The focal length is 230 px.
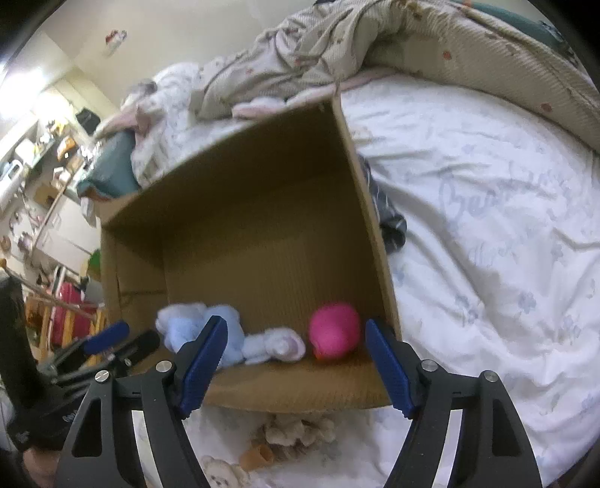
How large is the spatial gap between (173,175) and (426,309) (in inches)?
9.93

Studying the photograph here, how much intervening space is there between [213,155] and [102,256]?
0.19 m

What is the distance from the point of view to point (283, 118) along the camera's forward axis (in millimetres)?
128

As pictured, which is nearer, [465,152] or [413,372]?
[413,372]

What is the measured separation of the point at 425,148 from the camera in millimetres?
249

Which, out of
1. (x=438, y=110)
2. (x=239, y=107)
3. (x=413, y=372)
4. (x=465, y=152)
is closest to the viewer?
(x=413, y=372)

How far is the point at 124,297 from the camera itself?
218 millimetres

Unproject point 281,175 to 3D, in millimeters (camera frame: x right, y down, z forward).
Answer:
(-16, -79, 206)

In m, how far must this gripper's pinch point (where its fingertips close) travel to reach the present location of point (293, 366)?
0.09

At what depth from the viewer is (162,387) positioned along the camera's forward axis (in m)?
0.06

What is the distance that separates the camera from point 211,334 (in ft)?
0.31

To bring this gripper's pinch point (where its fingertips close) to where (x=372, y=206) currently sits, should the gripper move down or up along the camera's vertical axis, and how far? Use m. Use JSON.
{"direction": "up", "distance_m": 0.063}

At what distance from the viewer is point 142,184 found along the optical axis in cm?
52.3

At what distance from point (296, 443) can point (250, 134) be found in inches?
10.11

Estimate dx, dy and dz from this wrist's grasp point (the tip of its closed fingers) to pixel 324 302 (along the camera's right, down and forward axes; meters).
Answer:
(0.023, 0.003, 0.084)

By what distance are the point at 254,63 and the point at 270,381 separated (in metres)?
0.72

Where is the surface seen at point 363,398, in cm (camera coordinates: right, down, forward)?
(3.7, 8.0, 11.3)

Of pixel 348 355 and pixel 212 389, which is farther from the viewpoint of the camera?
pixel 348 355

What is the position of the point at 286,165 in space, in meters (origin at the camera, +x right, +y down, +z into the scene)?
(-0.011, -0.082, 0.189)

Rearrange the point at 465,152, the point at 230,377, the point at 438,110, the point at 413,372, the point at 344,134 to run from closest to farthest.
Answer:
1. the point at 413,372
2. the point at 344,134
3. the point at 230,377
4. the point at 465,152
5. the point at 438,110

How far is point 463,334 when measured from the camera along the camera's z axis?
0.532 ft

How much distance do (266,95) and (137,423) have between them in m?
0.80

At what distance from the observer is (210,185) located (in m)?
0.20

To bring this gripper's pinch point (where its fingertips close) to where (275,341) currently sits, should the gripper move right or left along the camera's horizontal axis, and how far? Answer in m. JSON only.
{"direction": "left", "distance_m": 0.022}

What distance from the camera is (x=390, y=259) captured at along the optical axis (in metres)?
0.23

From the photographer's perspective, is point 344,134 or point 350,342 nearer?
point 344,134
